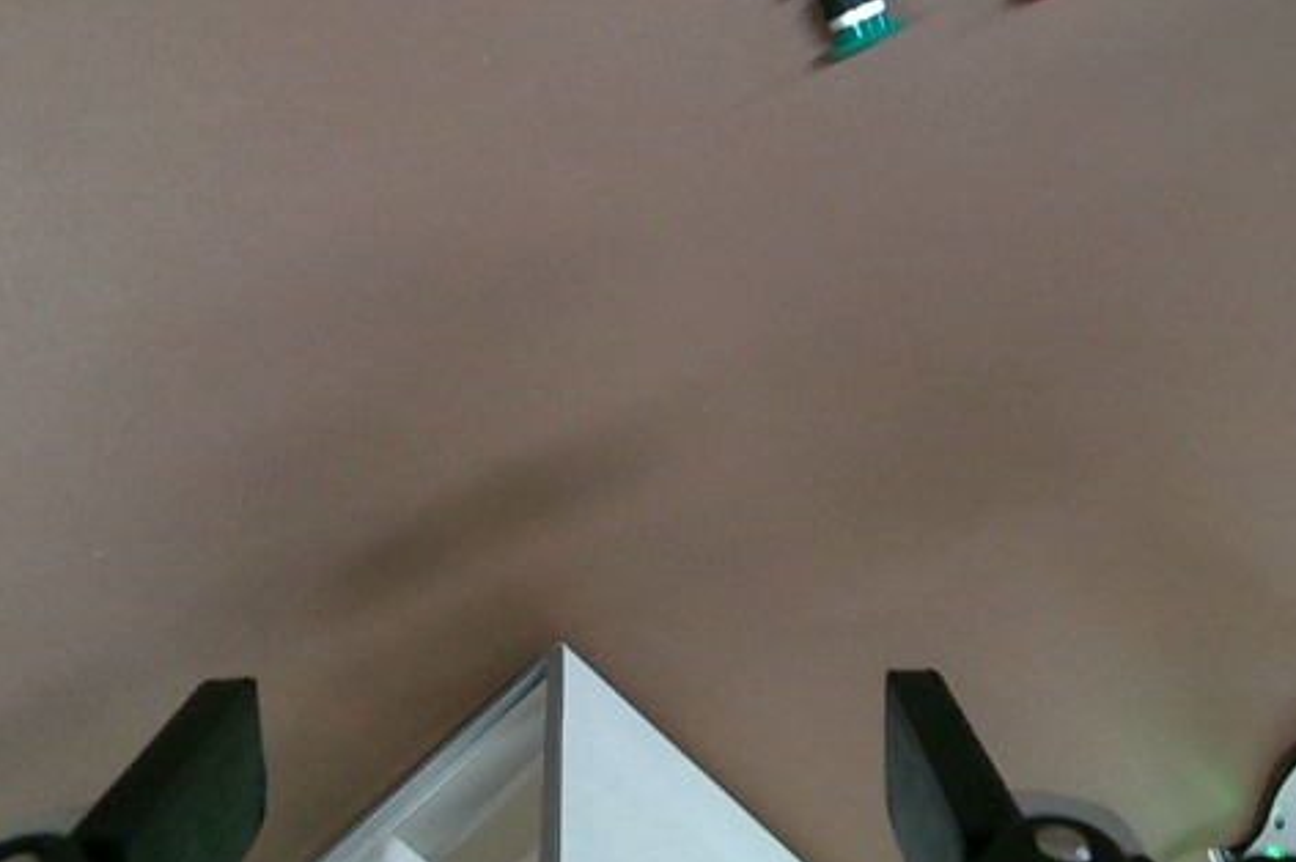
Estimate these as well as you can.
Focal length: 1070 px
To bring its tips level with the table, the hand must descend 39.5 cm.
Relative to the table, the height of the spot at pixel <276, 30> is 0.0 cm.
